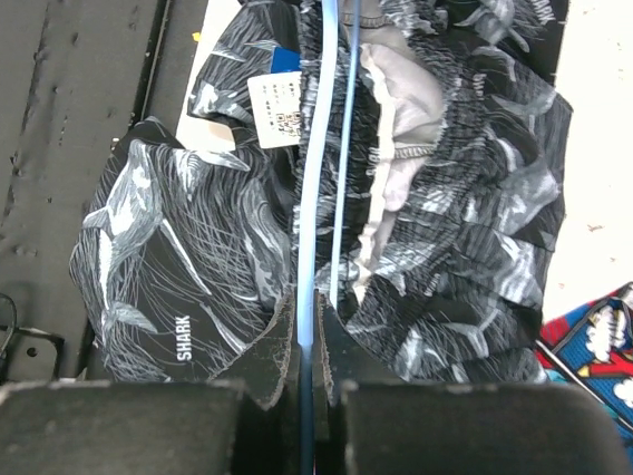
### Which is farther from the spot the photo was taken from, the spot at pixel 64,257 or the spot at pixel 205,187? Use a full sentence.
Looking at the spot at pixel 64,257 and the spot at pixel 205,187, the one further back is the spot at pixel 64,257.

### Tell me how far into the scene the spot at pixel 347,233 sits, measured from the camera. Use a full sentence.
The camera depth at the spot at pixel 347,233 is 0.268 metres.

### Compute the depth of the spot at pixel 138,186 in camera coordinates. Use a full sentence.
The spot at pixel 138,186 is at a depth of 0.249 metres.

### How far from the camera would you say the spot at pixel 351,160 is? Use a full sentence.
The range from the camera to the spot at pixel 351,160 is 0.246 metres.

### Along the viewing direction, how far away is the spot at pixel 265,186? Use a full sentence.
The spot at pixel 265,186 appears at a camera distance of 0.248 metres.

